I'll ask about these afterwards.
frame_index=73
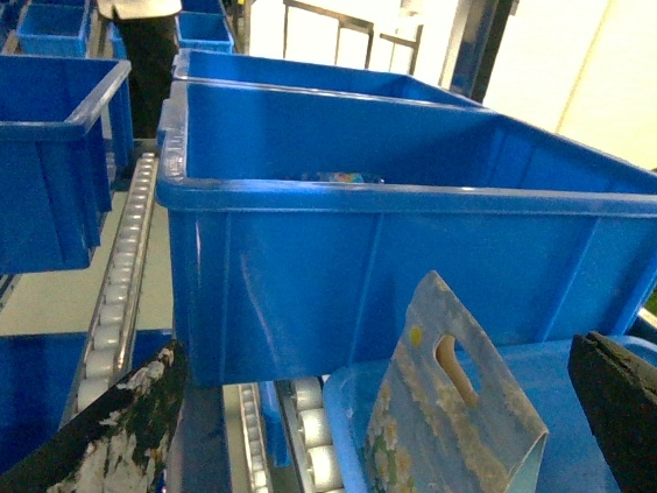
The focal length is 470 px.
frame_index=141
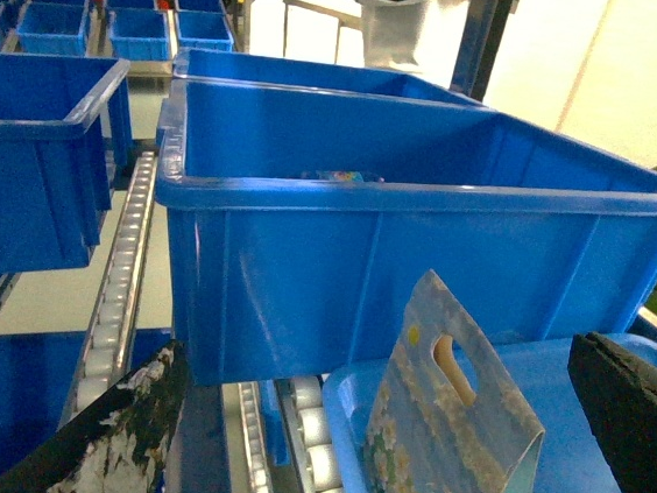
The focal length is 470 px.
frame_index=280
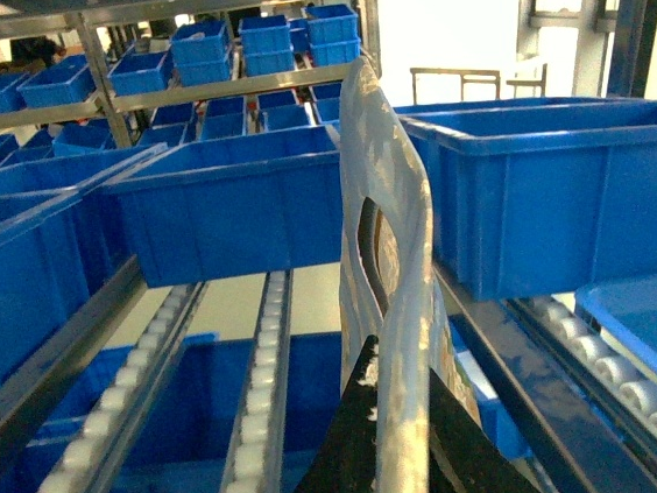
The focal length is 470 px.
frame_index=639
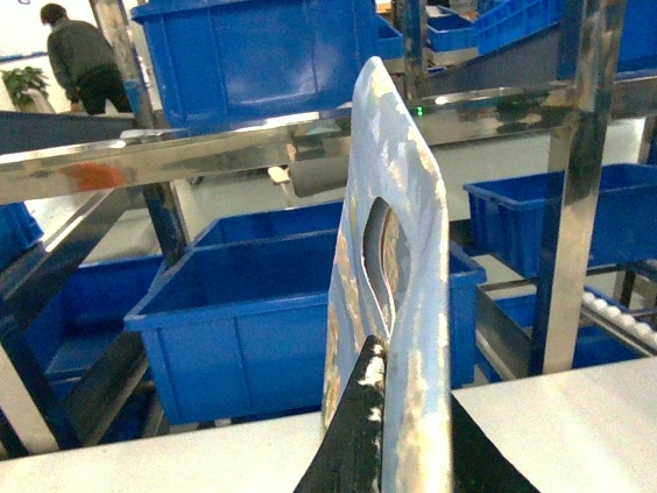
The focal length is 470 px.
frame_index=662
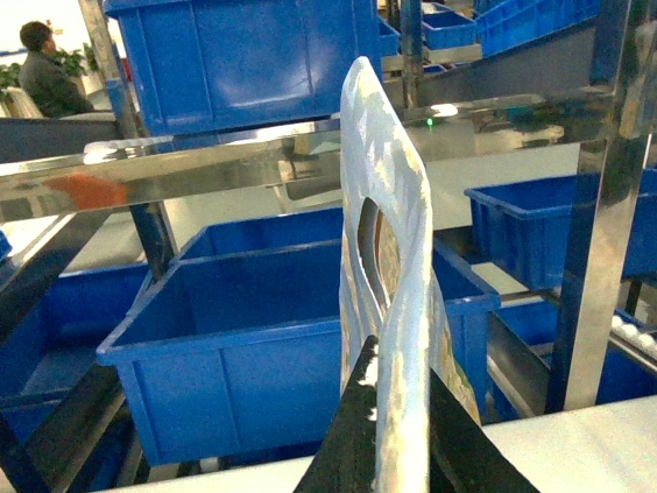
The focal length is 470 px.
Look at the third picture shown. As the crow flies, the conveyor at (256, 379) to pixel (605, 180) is 39 cm.
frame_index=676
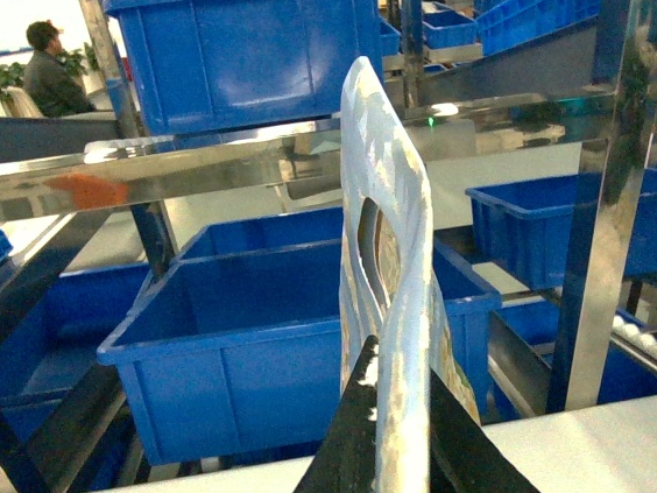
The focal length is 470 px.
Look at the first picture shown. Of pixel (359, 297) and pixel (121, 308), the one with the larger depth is pixel (121, 308).
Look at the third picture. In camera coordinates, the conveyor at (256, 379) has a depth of 47 cm.
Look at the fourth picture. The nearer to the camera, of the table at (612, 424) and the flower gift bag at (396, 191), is the flower gift bag.
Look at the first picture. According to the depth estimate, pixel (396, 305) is 36 cm from the camera.
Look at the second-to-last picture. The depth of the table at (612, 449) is 47 cm.
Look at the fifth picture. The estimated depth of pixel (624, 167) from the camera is 39 cm.
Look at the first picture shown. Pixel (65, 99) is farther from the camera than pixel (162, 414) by 71 cm.
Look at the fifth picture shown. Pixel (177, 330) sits 77 cm from the camera.
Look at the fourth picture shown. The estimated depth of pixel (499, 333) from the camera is 74 cm.
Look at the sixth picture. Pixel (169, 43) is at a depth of 60 cm.
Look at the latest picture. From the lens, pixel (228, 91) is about 62 cm away.
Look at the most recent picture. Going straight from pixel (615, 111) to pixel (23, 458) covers 67 cm.
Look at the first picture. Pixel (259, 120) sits 60 cm from the camera.
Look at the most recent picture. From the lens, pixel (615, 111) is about 36 cm away.
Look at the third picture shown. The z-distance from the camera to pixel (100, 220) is 65 cm.
